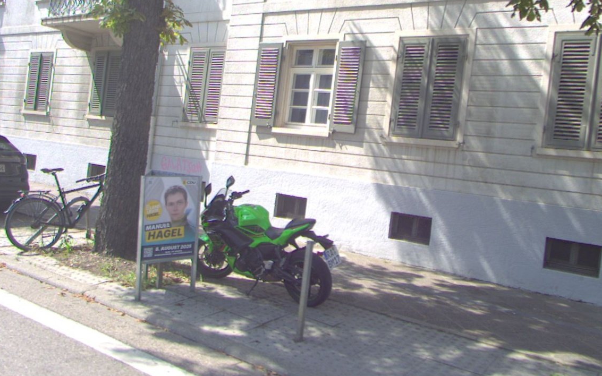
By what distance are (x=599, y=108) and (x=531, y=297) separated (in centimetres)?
280

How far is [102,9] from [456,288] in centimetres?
589

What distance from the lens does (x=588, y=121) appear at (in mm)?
7394

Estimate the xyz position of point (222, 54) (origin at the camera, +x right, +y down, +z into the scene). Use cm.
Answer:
(-177, -291, 1197)

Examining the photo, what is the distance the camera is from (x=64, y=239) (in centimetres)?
729

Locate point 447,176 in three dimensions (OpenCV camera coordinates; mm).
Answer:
(2435, -189, 8605)

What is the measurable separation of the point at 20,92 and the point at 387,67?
41.5ft

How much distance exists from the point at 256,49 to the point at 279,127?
173cm

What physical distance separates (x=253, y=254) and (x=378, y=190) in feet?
12.7

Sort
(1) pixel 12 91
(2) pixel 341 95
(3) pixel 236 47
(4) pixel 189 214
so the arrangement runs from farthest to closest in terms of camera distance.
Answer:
(1) pixel 12 91 → (3) pixel 236 47 → (2) pixel 341 95 → (4) pixel 189 214

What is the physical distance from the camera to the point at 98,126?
14397mm

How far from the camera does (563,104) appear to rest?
7634 millimetres

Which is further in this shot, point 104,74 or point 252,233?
point 104,74

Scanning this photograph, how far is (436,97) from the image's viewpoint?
346 inches

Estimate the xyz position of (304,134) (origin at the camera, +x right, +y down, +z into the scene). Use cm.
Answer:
(9, -102, 1020)

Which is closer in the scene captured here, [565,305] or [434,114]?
[565,305]

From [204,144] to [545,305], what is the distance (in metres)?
7.96

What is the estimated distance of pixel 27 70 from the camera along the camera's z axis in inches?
651

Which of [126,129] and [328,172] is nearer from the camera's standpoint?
[126,129]

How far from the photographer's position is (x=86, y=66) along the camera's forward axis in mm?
14824

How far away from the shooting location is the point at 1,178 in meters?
9.24

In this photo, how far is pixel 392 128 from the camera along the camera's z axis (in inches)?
361

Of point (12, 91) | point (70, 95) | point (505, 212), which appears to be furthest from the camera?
point (12, 91)
